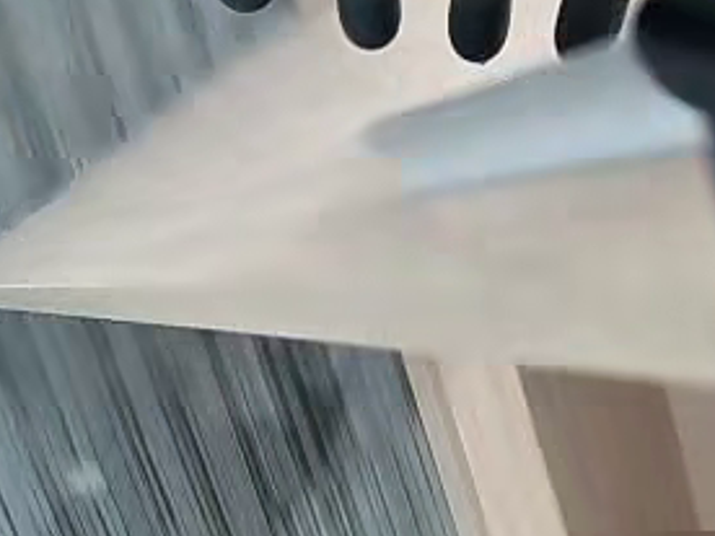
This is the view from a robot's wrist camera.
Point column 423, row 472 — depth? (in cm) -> 89.5 centimeters.
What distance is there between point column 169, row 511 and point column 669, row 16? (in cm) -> 74.1 centimeters.
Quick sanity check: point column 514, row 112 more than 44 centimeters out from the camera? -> No.
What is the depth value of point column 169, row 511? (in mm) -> 739 millimeters.
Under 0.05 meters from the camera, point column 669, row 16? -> No.
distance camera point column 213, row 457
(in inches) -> 30.0 inches.
